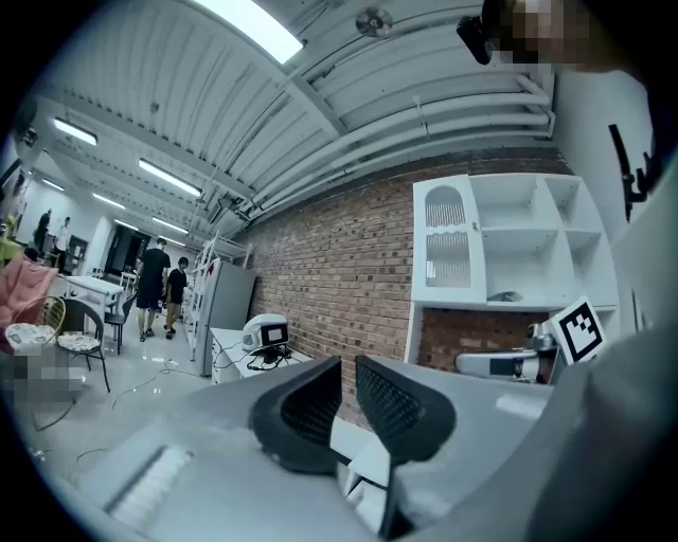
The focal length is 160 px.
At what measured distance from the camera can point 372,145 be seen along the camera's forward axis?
108.8 cm

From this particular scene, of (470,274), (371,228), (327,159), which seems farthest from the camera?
(327,159)

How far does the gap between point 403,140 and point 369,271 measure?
41.57 inches

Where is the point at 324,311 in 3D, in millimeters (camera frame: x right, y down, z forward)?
(-146, 301, 1271)

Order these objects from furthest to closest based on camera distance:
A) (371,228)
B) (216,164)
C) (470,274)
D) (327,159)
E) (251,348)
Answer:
(216,164) → (327,159) → (371,228) → (251,348) → (470,274)

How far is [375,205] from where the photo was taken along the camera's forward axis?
126.0 cm

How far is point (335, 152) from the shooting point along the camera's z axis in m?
1.397

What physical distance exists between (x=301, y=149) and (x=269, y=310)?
190.7 cm

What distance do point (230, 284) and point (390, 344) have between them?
1895 millimetres

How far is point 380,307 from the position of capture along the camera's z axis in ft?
3.352

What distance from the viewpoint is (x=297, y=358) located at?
3.706ft

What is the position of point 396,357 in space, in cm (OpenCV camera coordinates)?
(32.6, 49.9, 87.8)

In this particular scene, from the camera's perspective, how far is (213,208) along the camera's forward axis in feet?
8.154

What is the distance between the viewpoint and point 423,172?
108.9 centimetres

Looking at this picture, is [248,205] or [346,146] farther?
[248,205]

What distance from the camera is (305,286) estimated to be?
147.8 centimetres

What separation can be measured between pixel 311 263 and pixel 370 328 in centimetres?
82.7

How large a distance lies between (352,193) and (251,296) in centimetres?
186.9

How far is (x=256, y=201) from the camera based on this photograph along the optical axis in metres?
2.014

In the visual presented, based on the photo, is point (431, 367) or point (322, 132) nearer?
point (431, 367)

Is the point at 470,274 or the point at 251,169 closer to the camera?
the point at 470,274

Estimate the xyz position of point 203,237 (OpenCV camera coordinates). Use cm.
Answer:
(-414.0, -111.2, 383.7)

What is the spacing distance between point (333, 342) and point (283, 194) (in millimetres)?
1792
